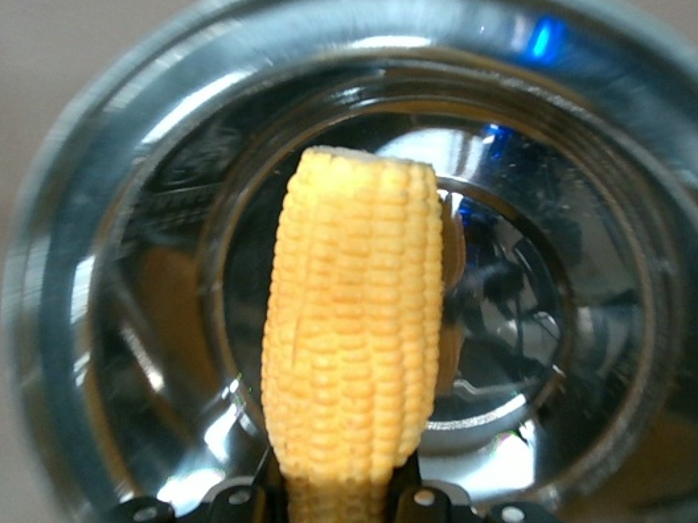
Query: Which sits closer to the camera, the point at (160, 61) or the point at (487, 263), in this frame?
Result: The point at (160, 61).
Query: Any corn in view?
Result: Yes.
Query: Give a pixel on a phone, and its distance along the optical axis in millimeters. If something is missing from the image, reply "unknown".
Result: unknown
